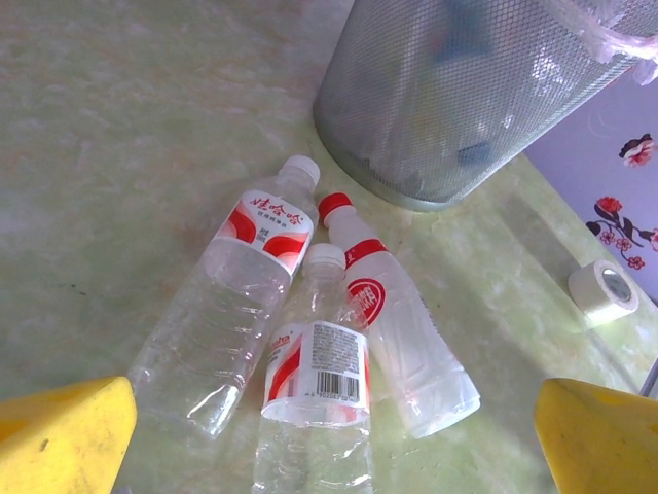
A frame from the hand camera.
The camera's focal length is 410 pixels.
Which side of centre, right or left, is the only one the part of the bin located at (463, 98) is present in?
right
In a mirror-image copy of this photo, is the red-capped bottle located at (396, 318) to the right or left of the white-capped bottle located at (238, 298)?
left
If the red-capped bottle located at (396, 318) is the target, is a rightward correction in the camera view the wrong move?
no
